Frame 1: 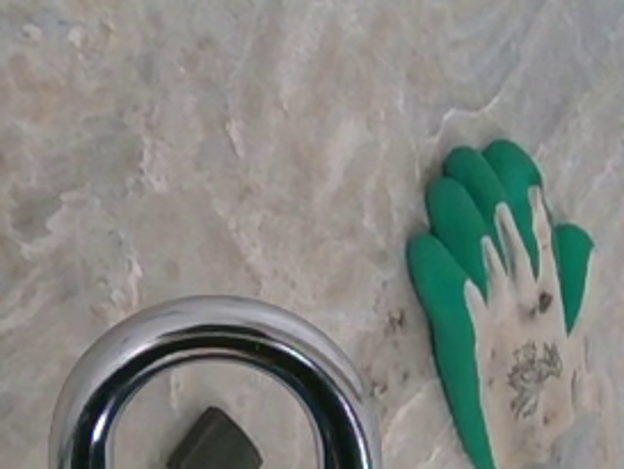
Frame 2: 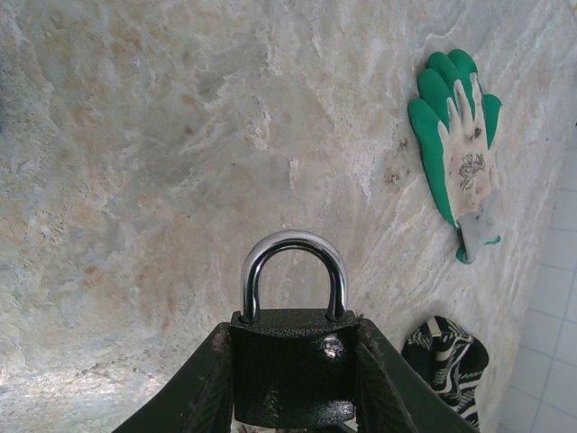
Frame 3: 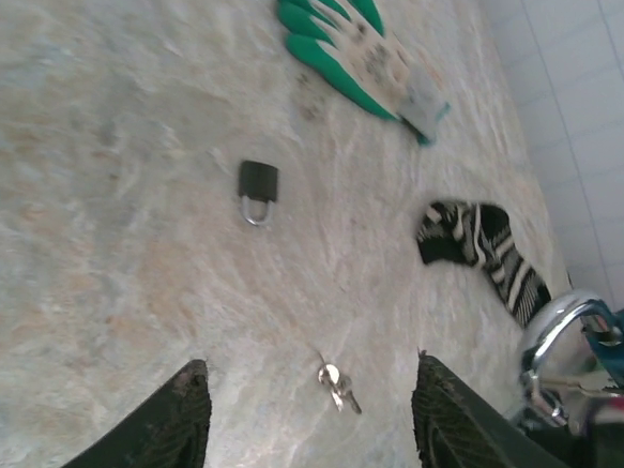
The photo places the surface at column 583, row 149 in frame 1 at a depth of 53 cm.
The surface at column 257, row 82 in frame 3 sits 36 cm from the camera.
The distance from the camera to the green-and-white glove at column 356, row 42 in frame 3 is 41 cm.
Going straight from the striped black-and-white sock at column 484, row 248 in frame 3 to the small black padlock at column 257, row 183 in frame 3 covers 29 cm.
